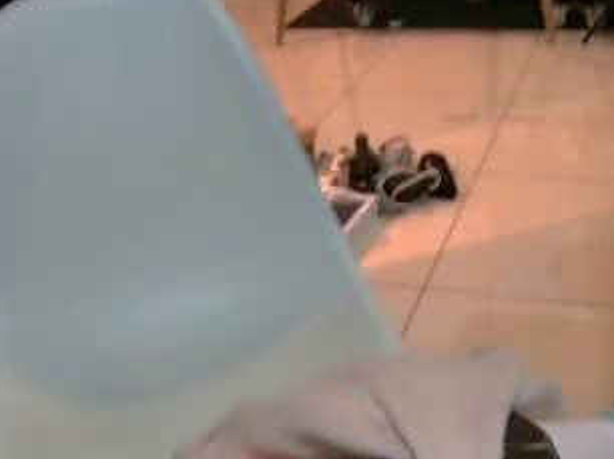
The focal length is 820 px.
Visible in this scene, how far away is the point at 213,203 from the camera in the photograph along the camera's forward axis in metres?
0.870

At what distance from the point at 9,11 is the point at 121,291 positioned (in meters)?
0.287

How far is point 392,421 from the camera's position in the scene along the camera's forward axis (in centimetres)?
9.4

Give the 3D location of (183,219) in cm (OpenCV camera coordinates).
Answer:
(-12.4, -0.8, 87.1)

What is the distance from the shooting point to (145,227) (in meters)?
0.871

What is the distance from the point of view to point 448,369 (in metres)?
0.110

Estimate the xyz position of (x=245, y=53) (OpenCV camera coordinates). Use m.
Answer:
(-0.059, -0.174, 0.865)

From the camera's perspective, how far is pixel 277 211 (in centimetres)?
86.7

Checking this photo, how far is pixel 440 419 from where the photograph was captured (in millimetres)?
91

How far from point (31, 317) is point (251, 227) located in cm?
23.8

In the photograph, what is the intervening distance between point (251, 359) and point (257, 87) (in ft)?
0.900

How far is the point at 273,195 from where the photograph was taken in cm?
86.6

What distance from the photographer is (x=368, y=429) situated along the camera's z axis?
0.096 m

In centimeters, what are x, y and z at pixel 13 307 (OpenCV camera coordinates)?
(-29.1, 8.1, 85.7)

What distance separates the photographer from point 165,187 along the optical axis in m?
0.869

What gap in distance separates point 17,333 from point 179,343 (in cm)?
15.9
